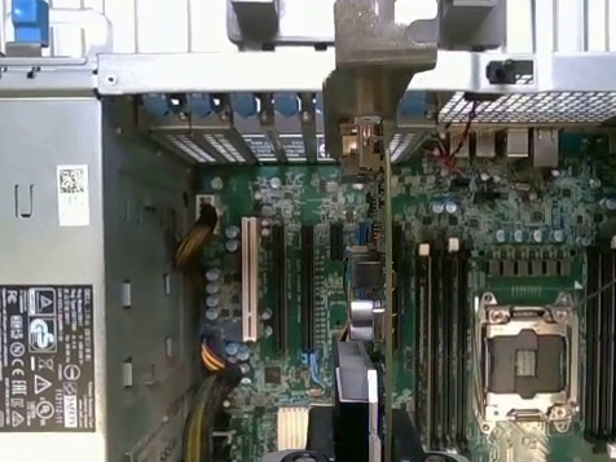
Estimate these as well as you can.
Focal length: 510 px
Query: I need to know which of the spot at column 546, row 159 and the spot at column 303, row 16 is farther from the camera.
Result: The spot at column 303, row 16
Query: I'm checking: the spot at column 273, row 111 further than 10 cm from the camera?
Result: Yes
Query: For this image, determine the depth of the spot at column 416, row 410. No need to be exact.
Result: 36 cm
